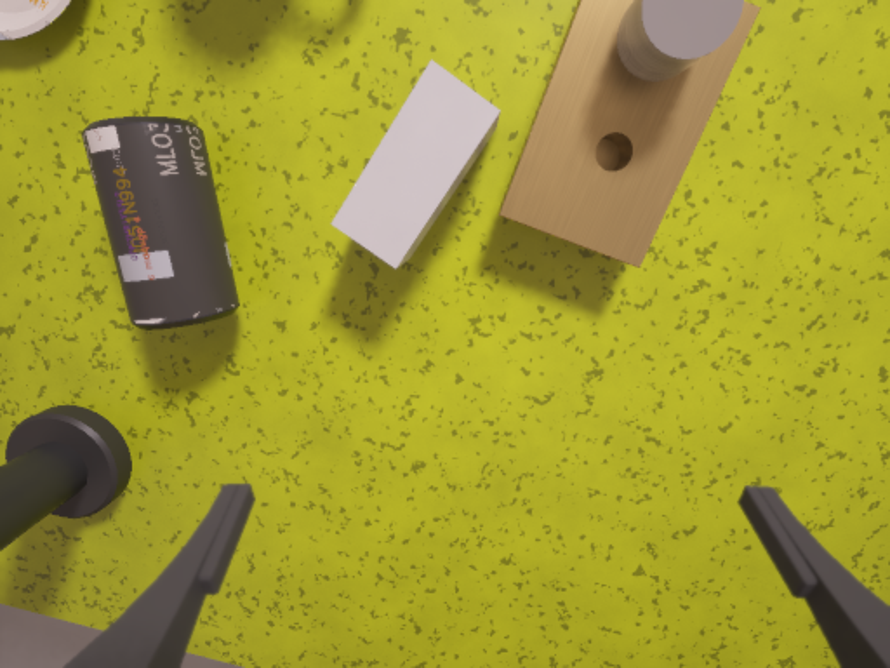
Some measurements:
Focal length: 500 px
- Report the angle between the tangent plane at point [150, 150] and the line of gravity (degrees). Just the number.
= 57
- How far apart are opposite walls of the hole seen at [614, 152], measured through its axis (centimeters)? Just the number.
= 2
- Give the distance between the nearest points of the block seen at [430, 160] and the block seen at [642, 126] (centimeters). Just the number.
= 2
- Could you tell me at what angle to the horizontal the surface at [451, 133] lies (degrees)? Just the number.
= 0
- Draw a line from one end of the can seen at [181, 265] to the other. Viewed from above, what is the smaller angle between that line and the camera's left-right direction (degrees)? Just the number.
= 84
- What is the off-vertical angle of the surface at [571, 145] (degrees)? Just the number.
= 90
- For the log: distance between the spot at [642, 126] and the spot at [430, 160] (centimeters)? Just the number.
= 12
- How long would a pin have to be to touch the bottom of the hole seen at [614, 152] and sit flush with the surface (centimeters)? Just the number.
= 3
